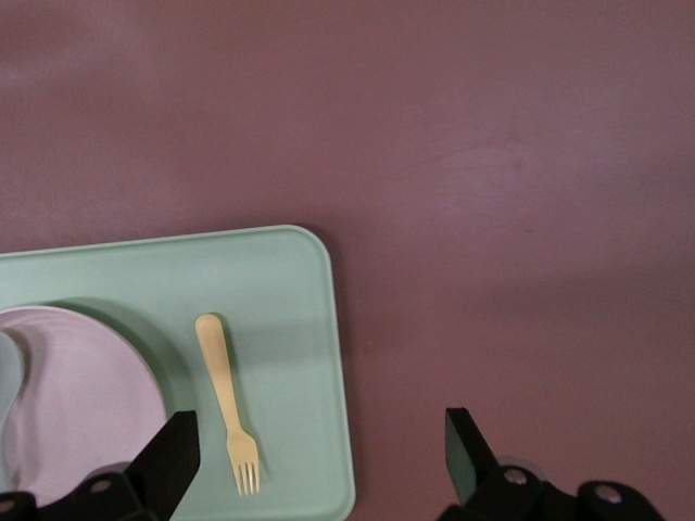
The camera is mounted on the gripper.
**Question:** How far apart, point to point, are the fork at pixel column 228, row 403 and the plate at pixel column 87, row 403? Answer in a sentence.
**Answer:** That's roughly 12.3 cm.

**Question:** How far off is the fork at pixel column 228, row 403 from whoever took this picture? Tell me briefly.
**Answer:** Depth: 35.3 cm.

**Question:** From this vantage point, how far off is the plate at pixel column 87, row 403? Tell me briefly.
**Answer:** Around 35.8 cm.

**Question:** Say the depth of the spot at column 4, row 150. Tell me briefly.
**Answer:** 33.5 cm.

